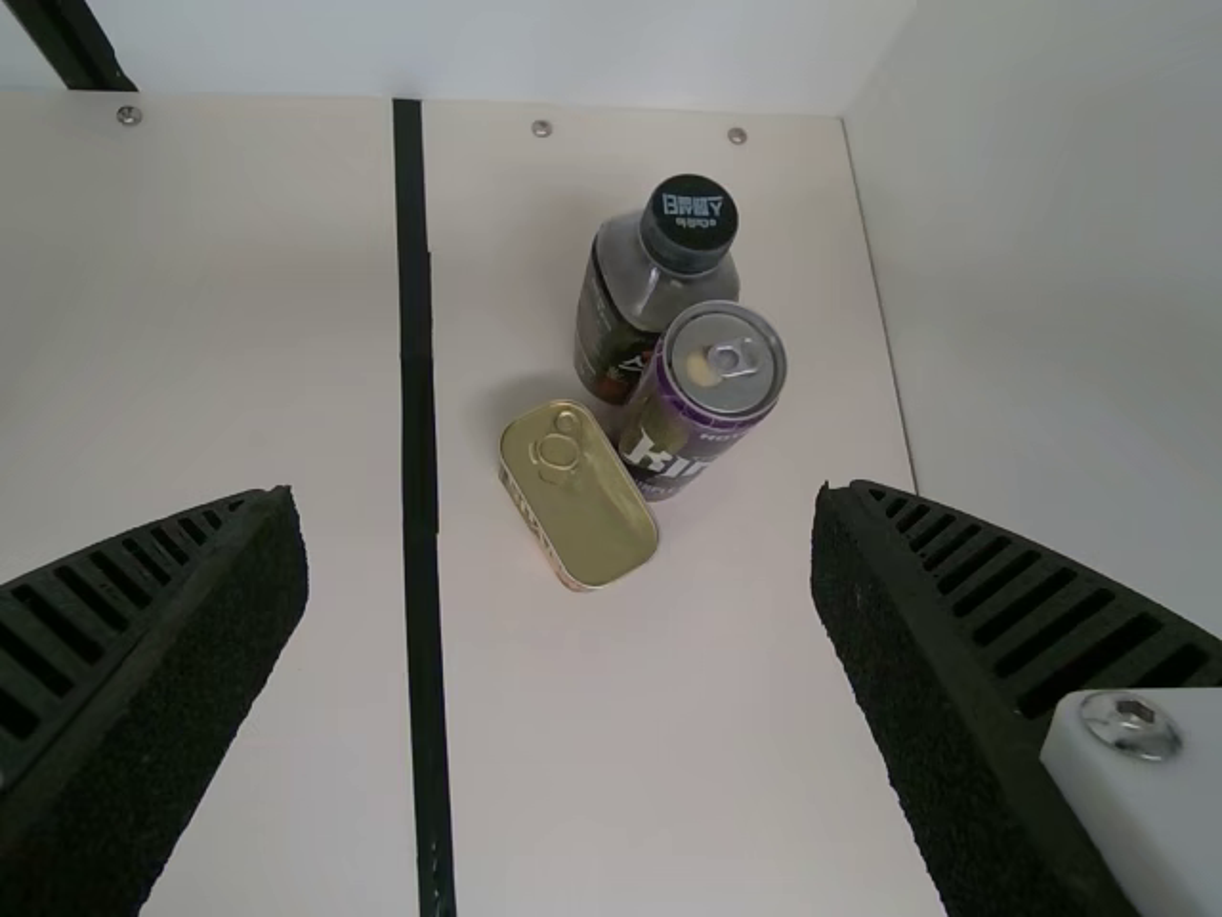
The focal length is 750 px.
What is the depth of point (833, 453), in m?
0.483
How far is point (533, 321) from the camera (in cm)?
47.1
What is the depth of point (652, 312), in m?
0.346
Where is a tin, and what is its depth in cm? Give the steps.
Pixel: (577, 497)
Edges: (527, 414), (623, 574)
Size in the image = sqrt((623 - 527)^2 + (574 - 414)^2) = 187 px
Real size ≈ 9.9 cm
Distance = focal length * real size / size in the image = 750 * 9.9 / 187 = 39.7 cm
